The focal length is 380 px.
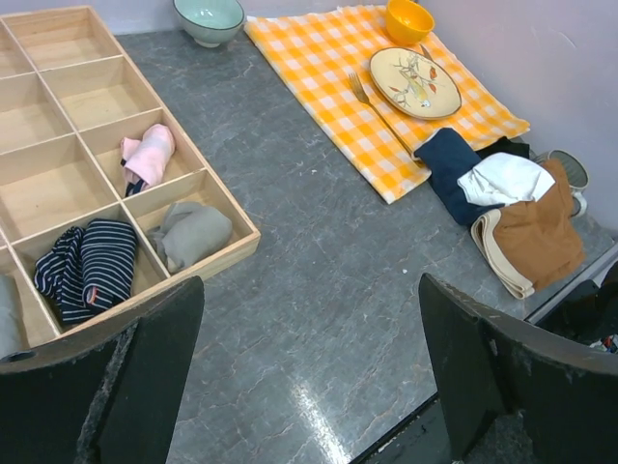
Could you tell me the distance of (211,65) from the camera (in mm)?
634

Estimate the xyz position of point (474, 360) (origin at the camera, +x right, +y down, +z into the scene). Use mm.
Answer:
(41, 33, 97)

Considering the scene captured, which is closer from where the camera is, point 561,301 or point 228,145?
point 228,145

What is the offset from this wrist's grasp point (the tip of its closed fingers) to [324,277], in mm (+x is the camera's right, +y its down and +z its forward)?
(16, 40, 353)

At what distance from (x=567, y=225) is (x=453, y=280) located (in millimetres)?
268

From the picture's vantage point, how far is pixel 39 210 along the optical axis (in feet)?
1.420

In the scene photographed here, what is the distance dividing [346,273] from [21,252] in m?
0.368

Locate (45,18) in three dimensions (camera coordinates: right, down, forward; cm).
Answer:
(-37.9, -30.3, 52.8)

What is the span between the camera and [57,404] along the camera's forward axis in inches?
2.54

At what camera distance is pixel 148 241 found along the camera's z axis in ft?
1.334

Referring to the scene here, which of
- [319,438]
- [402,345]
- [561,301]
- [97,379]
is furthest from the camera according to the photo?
[561,301]

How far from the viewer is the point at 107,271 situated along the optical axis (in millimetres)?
373

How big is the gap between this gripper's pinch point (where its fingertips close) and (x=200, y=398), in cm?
31.0

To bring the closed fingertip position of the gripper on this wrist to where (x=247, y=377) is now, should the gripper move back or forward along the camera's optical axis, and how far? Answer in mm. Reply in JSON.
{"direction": "forward", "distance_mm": 266}

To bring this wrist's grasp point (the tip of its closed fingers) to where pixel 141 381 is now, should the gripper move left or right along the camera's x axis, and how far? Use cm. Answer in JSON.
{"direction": "left", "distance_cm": 4.3}

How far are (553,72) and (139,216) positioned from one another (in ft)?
2.666

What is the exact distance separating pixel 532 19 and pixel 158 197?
79.3 cm

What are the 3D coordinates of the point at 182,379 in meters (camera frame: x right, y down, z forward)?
(-0.044, 0.049, 0.126)

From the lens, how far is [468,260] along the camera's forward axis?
1.935ft

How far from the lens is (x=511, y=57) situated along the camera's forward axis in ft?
2.639

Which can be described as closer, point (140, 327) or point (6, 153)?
point (140, 327)

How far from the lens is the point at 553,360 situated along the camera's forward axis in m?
0.067

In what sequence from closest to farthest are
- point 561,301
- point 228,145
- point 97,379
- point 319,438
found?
point 97,379
point 319,438
point 228,145
point 561,301

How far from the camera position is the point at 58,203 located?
1.452ft

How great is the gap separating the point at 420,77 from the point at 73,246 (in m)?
0.695

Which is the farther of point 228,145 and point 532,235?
point 532,235

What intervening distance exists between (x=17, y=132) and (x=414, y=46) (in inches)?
30.05
